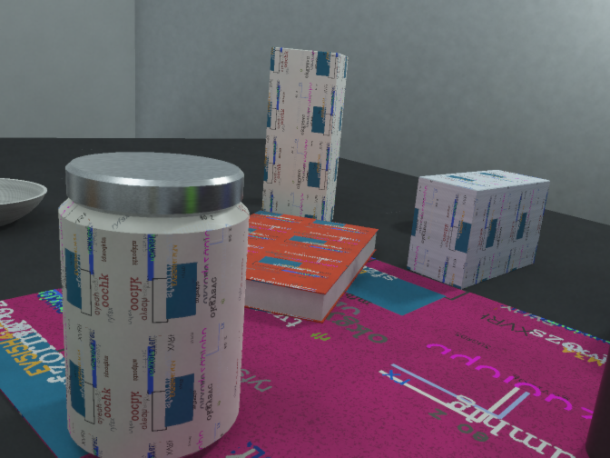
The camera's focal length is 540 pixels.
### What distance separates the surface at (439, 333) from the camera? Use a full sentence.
The scene depth at the surface at (439, 333) is 15.6 inches.

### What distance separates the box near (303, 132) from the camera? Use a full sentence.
The scene depth at the box near (303, 132) is 24.3 inches.

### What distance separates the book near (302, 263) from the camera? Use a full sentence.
The scene depth at the book near (302, 263) is 17.9 inches.

